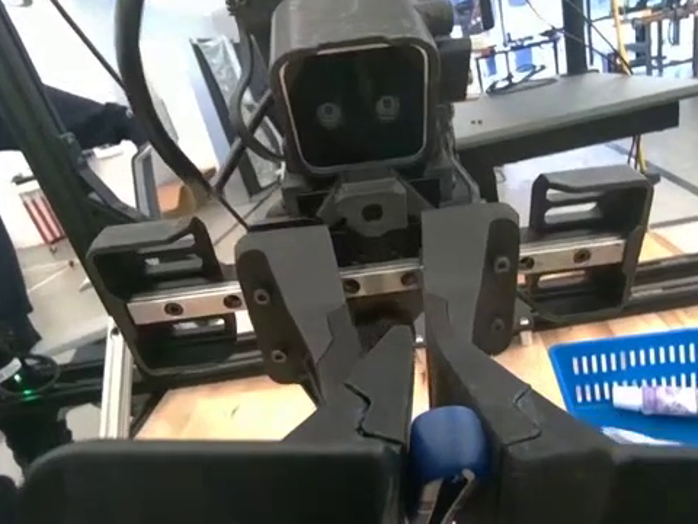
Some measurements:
**Question:** What distance is pixel column 473, row 125 from the camera at?
**Answer:** It's roughly 78 centimeters from the lens.

**Question:** Give me the depth of pixel column 695, row 192.
**Answer:** Around 261 centimeters.

**Question:** In three-dimensional space, how far apart are pixel column 473, row 125 and pixel column 67, row 204?
**Answer:** Around 60 centimeters.

**Question:** Which of the two, pixel column 67, row 204 or pixel column 694, row 210, is further from the camera?
**Answer:** It would be pixel column 694, row 210.

**Question:** Please tell me the depth of pixel column 415, row 288 as seen from the camera.
**Answer:** Looks like 17 centimeters.

**Question:** Can you tell how far pixel column 320, row 179 is from the camera?
**Answer:** About 17 centimeters.

**Question:** How far off is pixel column 439, row 64 from whoever took this picture?
**Answer:** That's 15 centimeters.

**Question:** distance from pixel column 415, row 288 to pixel column 439, row 64?
**Answer:** That's roughly 7 centimeters.

